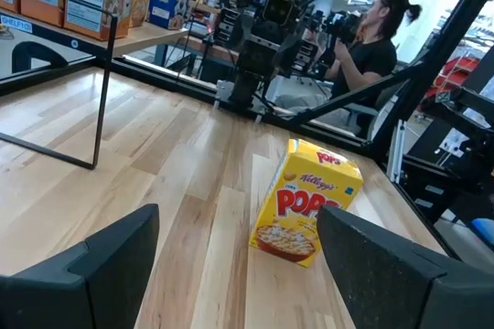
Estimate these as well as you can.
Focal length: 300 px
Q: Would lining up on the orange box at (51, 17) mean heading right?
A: no
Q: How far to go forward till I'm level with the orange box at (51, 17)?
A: 240 mm
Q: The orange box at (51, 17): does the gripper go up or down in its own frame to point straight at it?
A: up
